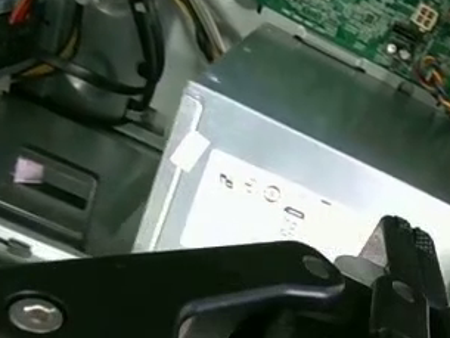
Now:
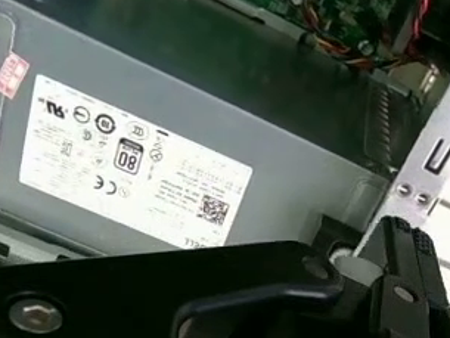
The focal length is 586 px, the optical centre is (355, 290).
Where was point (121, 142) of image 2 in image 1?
[285, 210]
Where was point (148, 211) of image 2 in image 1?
hidden
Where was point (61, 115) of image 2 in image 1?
[231, 186]
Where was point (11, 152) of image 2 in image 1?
[177, 218]
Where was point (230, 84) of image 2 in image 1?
[382, 154]
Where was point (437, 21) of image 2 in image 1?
out of view
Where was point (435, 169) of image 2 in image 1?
out of view
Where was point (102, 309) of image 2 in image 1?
on the gripper
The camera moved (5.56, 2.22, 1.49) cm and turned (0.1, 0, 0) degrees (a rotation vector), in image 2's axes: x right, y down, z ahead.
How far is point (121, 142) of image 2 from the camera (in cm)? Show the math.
Same point in image 1: (285, 210)
Lens distortion: small
With the camera's turn undone = (285, 210) rotated by (-0.1, 0, 0) degrees = (285, 211)
Parallax in x = 285 - 121 = 164 px
Pixels from centre = 285 - 355 = -70 px
Depth = (focal length × move right - pixels from centre × move ahead) / parallax = (586 × 5.56 - (-70) × 1.49) / 164 = (3258.16 - (-104.3)) / 164 = 3362.46 / 164 = 20.5 cm
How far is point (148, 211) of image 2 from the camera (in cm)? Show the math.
Same point in image 1: hidden, so can't triangulate
Estimated depth ≈ 21.7 cm
